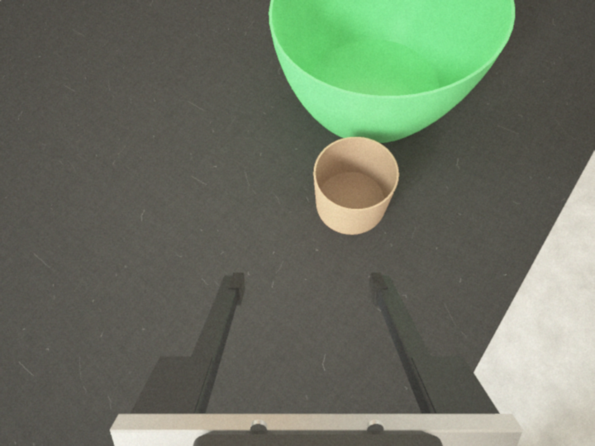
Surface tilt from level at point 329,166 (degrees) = 90
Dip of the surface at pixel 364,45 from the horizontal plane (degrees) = 0
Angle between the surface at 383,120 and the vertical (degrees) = 10
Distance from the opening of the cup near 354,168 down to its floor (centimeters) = 6.8
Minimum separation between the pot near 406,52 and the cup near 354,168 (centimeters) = 1.5
